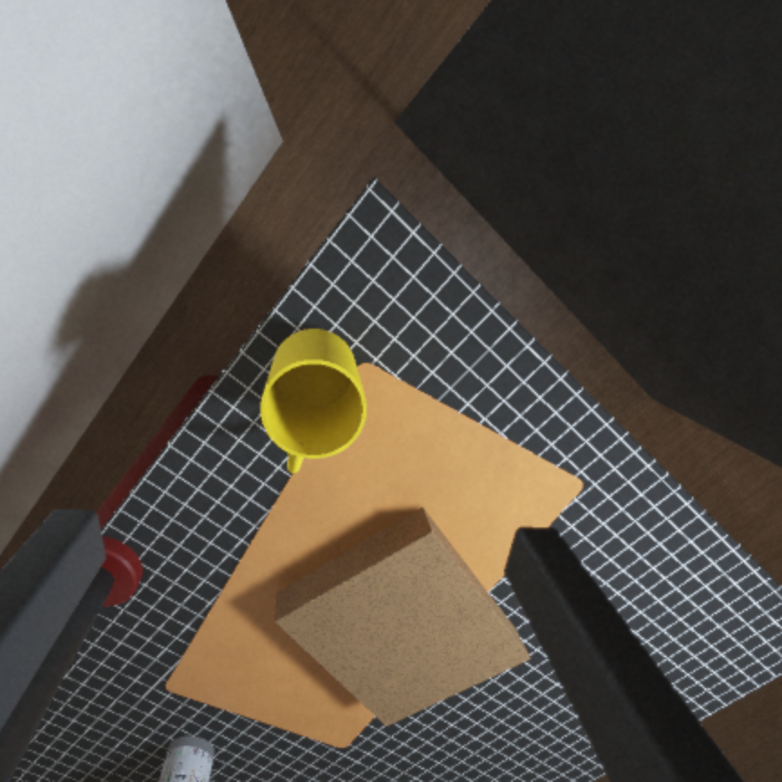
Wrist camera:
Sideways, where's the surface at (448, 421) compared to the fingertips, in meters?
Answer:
Probably 0.137 m to the right.
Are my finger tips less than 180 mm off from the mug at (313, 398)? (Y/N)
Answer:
N
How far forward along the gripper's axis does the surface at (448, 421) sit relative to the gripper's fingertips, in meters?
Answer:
Estimated 0.355 m.
